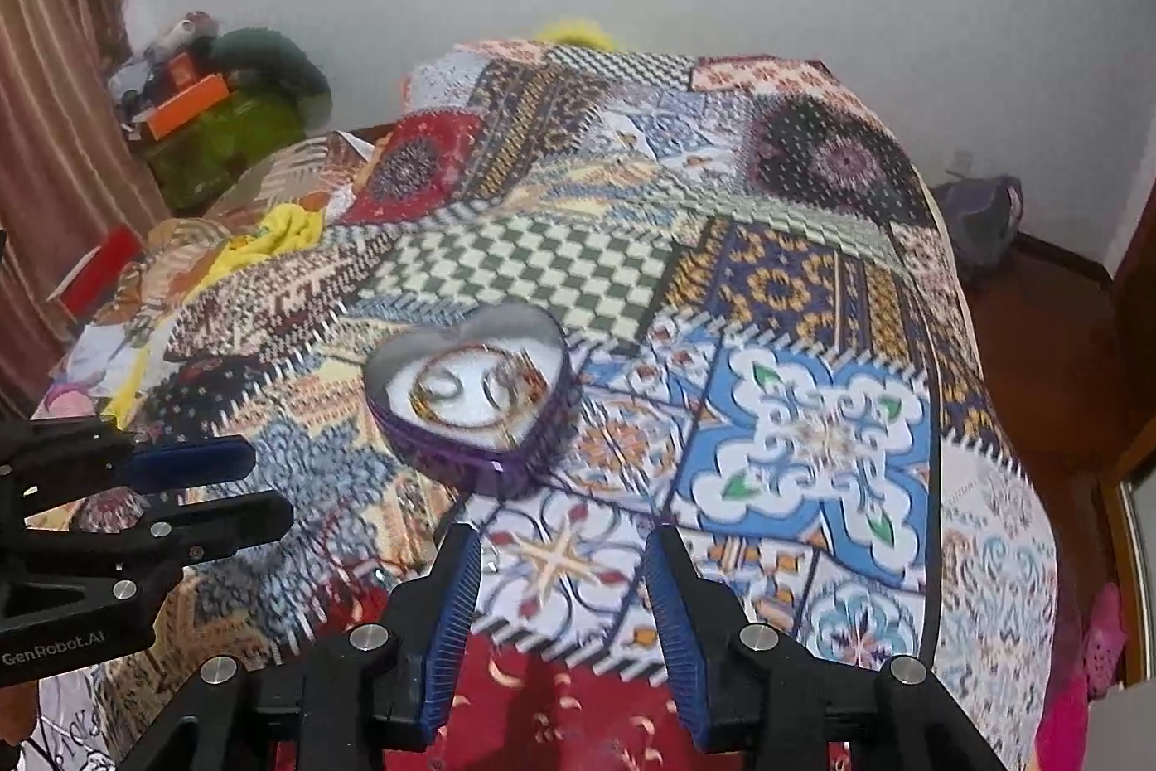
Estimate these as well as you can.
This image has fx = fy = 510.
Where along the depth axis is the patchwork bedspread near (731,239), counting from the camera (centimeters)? Maybe 33.4cm.
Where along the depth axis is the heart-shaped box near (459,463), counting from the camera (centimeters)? Maybe 21.1cm.
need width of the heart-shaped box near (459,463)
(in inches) I'd estimate 3.5in.
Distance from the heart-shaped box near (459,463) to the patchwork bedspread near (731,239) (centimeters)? That's roughly 25.2cm.
